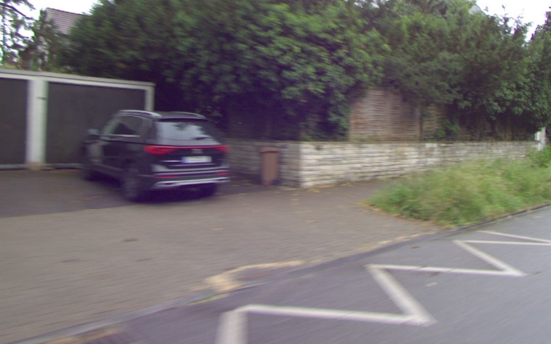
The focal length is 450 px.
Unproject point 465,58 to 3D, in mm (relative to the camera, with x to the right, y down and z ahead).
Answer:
(6397, -3548, 14154)

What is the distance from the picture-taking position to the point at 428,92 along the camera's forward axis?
13954 mm

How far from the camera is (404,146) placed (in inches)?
533

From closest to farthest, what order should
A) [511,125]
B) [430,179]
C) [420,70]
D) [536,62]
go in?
[430,179] → [420,70] → [536,62] → [511,125]

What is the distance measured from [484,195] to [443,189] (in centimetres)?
69

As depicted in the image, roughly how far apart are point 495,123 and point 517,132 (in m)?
1.99

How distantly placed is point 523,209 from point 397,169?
4.74m

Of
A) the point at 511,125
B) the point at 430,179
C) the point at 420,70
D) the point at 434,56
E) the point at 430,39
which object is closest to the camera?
the point at 430,179

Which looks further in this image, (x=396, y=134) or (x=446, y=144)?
(x=446, y=144)

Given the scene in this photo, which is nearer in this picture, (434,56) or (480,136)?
(434,56)

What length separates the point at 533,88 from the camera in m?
17.2

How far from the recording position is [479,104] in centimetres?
1551

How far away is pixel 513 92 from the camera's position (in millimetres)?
16610

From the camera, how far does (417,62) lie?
15.2 metres

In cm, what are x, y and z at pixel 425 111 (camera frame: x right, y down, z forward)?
(486, -180, 1367)

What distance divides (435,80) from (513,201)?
513 centimetres

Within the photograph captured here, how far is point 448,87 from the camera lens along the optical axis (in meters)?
13.7

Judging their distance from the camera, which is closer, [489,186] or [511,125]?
[489,186]

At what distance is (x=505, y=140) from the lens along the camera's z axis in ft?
59.1

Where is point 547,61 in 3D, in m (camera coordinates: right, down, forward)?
(10.86, -4.14, 16.93)

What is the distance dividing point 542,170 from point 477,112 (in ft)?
17.7

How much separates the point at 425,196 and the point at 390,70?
765 cm

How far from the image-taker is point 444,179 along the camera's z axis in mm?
9150
